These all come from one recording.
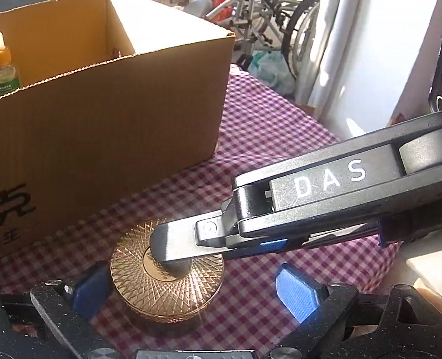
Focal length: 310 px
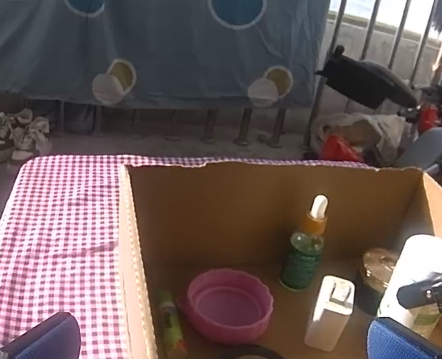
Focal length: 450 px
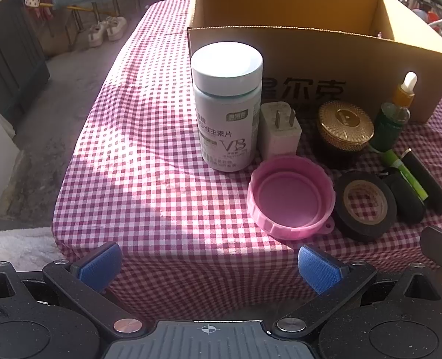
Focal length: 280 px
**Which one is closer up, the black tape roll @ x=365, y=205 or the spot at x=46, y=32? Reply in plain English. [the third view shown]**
The black tape roll @ x=365, y=205 sits closer.

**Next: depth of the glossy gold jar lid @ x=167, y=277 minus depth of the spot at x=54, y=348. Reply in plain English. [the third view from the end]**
2.6 inches behind.

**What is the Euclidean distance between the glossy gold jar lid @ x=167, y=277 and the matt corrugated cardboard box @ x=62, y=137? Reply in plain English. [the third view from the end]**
Approximately 3.5 inches.

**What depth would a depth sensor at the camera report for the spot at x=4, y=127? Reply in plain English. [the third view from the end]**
Looks like 4.5 inches.

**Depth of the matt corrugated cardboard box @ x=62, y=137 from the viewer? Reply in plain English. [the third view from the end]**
Roughly 5.6 inches.

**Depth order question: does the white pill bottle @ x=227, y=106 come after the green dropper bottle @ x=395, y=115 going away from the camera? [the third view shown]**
Nope

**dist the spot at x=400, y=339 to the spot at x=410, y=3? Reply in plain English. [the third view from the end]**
I get 40.6 inches.

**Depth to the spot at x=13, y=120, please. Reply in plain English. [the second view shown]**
55.6 inches from the camera.

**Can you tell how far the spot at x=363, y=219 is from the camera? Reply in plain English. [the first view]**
That's 3.4 inches.

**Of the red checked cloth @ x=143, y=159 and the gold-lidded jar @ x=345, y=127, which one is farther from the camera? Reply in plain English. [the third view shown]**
The more distant is the red checked cloth.

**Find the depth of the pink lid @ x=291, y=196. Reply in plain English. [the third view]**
I'd estimate 8.8 inches.

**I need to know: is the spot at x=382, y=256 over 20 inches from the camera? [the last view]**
Nope

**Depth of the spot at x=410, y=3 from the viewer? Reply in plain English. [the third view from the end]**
27.8 inches.

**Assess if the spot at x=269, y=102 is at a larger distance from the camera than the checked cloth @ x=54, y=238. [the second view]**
Yep

